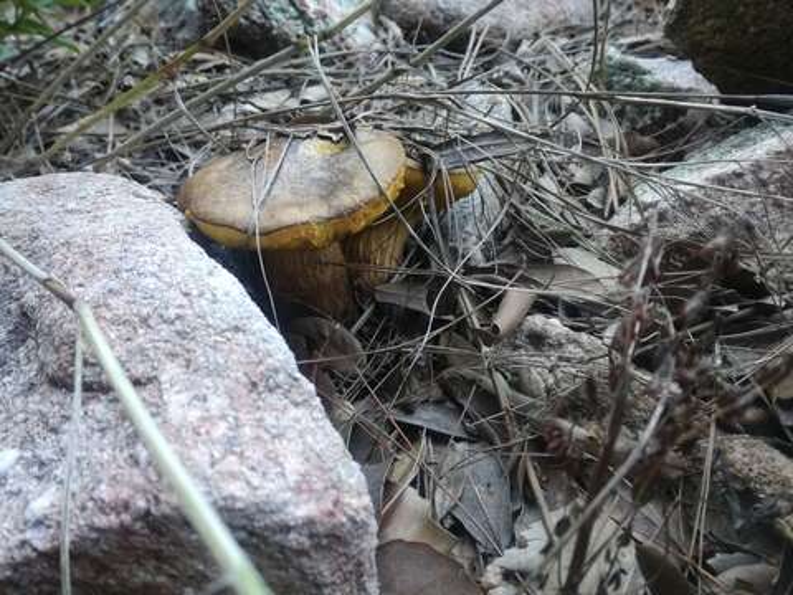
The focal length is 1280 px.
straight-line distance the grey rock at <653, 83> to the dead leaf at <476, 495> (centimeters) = 29
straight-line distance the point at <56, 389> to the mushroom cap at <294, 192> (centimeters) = 12
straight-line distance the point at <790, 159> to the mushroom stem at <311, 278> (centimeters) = 21
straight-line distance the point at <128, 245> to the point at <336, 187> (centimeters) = 8
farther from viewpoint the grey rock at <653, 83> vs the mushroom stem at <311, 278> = grey rock
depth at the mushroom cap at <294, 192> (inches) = 19
